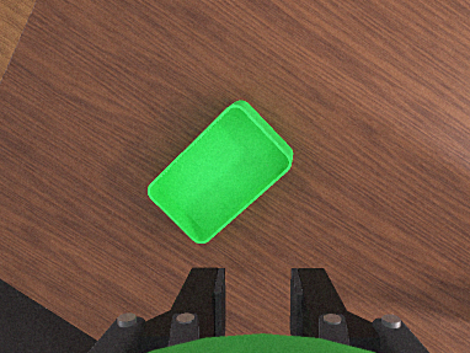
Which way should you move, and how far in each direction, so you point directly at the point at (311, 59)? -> Right: 1.9 inches, up: 3.8 inches
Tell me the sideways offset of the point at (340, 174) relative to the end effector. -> Right: 3.0 inches
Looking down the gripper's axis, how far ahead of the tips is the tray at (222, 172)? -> 10.4 inches
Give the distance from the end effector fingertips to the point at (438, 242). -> 12.1 inches
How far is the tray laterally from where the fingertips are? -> Left: 1.3 inches
